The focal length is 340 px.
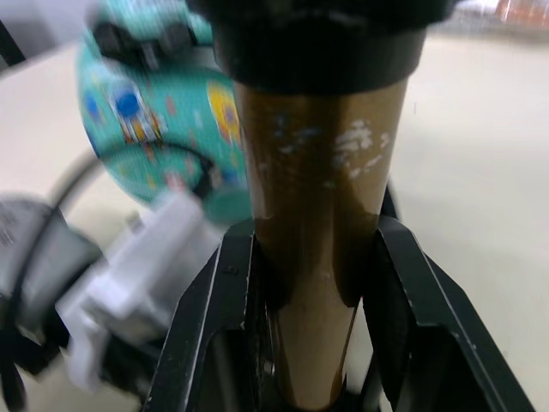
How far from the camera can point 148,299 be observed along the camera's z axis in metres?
0.114

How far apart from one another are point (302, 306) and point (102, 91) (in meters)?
0.145

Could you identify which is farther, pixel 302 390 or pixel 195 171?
pixel 195 171

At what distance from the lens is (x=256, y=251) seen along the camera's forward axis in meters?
0.072

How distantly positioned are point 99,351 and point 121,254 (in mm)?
38

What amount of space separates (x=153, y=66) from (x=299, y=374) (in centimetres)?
13.4

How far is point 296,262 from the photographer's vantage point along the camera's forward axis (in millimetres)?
68

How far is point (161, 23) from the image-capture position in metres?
0.132

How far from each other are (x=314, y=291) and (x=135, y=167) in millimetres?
134

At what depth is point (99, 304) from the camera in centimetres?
10.8

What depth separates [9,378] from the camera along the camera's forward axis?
130 mm

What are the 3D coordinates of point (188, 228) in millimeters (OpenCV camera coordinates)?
(-34, 10, 131)

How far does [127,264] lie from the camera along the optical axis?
112 millimetres

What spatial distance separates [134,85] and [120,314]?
102 millimetres

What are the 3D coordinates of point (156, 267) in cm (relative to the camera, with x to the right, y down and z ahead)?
(-4.1, 2.2, 11.6)

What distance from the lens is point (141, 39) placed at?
134 mm

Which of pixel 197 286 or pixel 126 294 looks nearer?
pixel 197 286

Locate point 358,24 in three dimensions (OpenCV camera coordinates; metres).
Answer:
(0.012, -0.025, 0.046)

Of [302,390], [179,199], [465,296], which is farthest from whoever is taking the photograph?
[179,199]

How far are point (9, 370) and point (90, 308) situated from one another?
56mm

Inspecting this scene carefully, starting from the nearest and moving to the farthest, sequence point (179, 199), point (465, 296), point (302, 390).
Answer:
point (465, 296), point (302, 390), point (179, 199)

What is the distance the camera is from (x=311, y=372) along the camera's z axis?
90mm

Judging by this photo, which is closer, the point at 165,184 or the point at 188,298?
the point at 188,298
